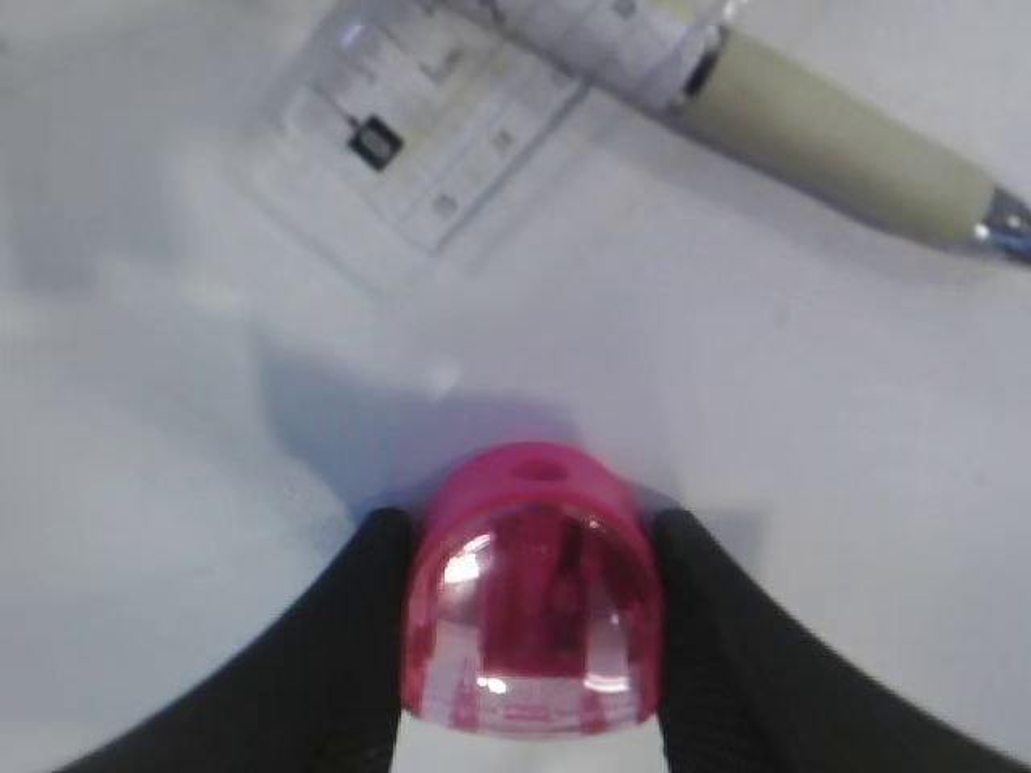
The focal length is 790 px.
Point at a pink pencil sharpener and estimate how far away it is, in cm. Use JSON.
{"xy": [535, 611], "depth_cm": 10.5}
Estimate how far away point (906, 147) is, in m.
0.09
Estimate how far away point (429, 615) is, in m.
0.11
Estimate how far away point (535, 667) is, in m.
0.11
